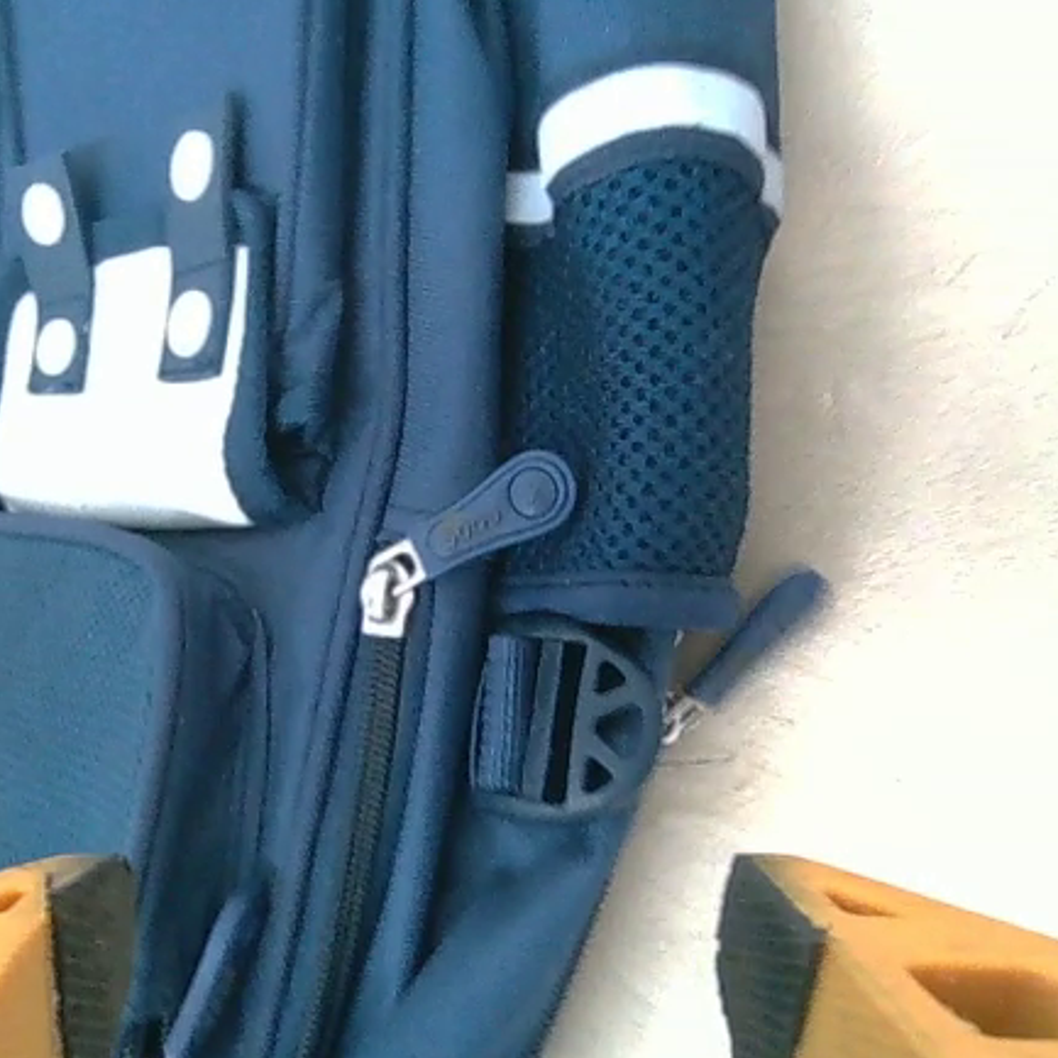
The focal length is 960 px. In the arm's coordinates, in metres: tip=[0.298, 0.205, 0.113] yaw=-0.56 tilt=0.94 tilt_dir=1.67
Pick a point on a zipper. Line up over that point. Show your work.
Zipper: at (524, 499)
Where the gripper would land: (795, 855)
Gap right in the image ≈ -0.019 m
Gap up in the image ≈ 0.057 m
Image right, in the arm's axes = (cos(yaw), sin(yaw)) = (cos(-0.56), sin(-0.56)) = (0.847, -0.531)
Image up, in the arm's axes = (-sin(yaw), cos(yaw)) = (0.531, 0.847)
Move = gap right × image right + gap up × image up = -0.019 × (0.847, -0.531) + 0.057 × (0.531, 0.847) = (0.014, 0.058) m
Goal = tip + move = (0.298, 0.205) + (0.014, 0.058) = (0.312, 0.263) m
Length of the move = √(0.014² + 0.058²) = 0.060 m
Lined up to begin with (within 0.02 m)? 0.060 ≥ 0.02, so no
